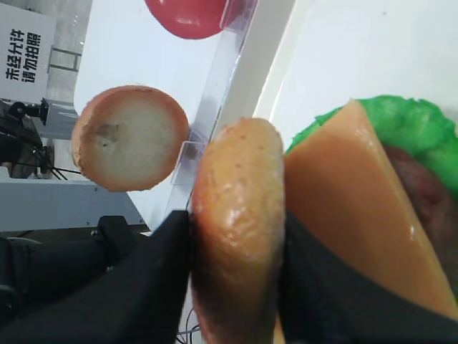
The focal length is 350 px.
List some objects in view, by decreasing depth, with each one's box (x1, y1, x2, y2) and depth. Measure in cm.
- white sign: [0, 4, 57, 103]; 273.0 cm
- round bread bun: [72, 86, 189, 191]; 28.9 cm
- red tomato: [145, 0, 226, 39]; 26.0 cm
- green lettuce: [287, 95, 458, 198]; 14.8 cm
- orange cheese slice: [285, 101, 458, 319]; 14.1 cm
- brown meat patty: [384, 145, 458, 295]; 12.4 cm
- round bread bun: [192, 118, 286, 344]; 9.3 cm

